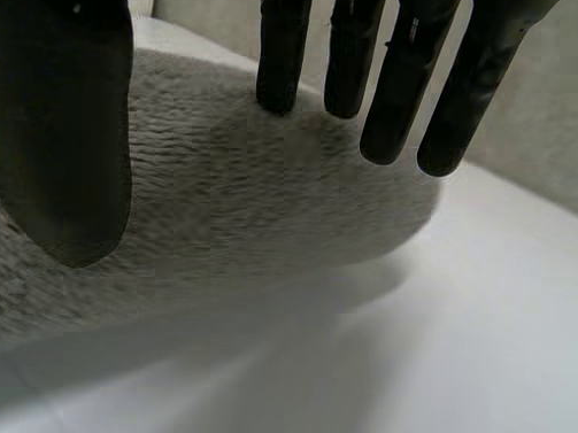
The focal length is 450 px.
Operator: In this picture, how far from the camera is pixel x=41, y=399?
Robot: 166 mm
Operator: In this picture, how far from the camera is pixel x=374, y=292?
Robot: 277 mm
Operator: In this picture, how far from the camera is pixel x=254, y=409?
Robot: 187 mm
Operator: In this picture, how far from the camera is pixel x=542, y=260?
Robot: 386 mm
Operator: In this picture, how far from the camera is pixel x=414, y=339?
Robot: 251 mm
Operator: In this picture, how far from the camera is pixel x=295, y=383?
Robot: 204 mm
